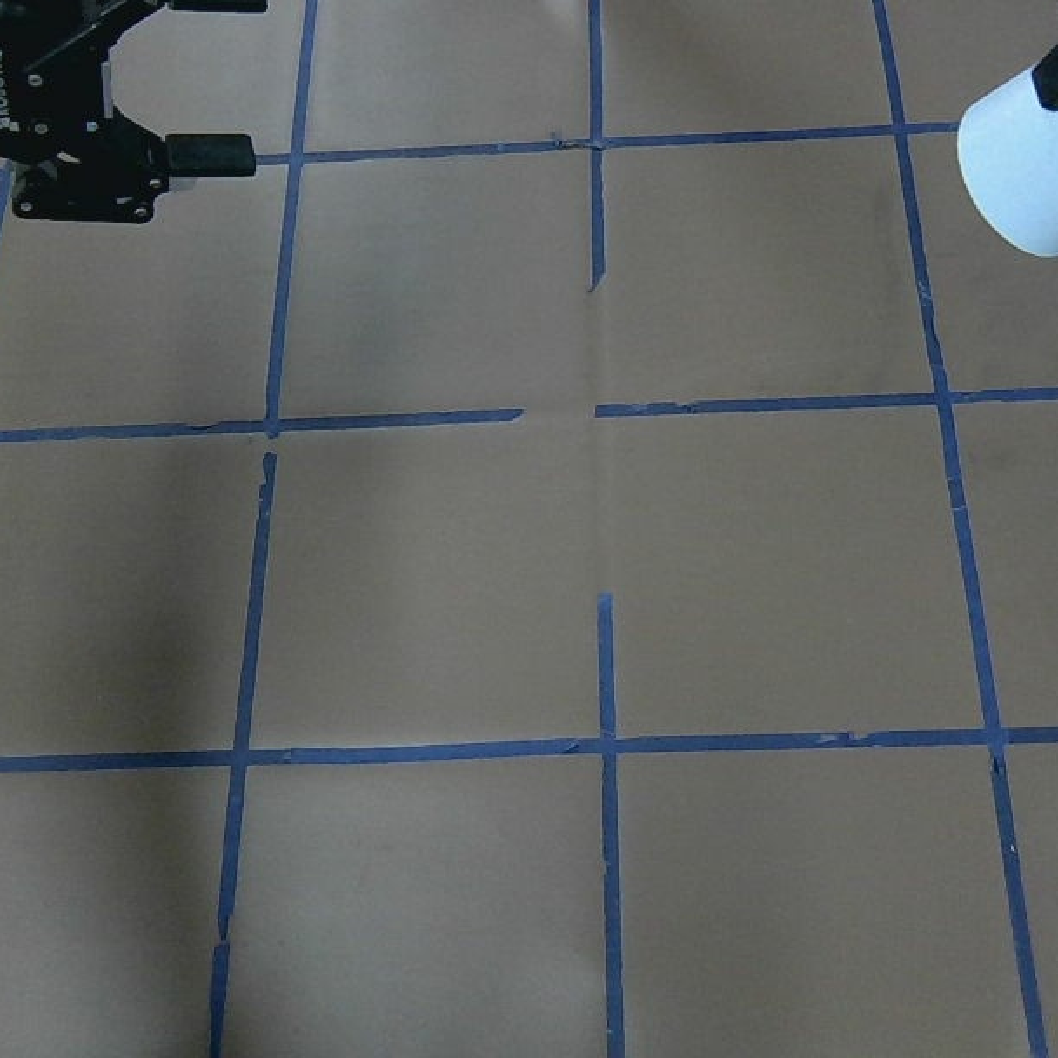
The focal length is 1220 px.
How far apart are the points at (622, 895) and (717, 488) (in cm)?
27.7
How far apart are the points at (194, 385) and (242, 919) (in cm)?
38.2
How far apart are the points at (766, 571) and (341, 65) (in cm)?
56.3
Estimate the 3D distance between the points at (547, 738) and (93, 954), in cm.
30.7
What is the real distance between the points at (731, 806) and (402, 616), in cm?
25.0
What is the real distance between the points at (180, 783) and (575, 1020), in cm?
29.2
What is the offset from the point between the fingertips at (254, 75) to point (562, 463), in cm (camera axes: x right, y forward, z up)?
13.0, 34.3, -17.7
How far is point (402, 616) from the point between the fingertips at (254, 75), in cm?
41.4
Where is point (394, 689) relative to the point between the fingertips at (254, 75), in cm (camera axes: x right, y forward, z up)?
1.8, 28.1, -32.5
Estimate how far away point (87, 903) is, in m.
0.764
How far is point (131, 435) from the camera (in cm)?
89.9
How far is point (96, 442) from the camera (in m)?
0.898
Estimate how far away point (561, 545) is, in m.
0.842
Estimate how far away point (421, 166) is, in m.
0.987
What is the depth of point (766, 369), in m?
0.890
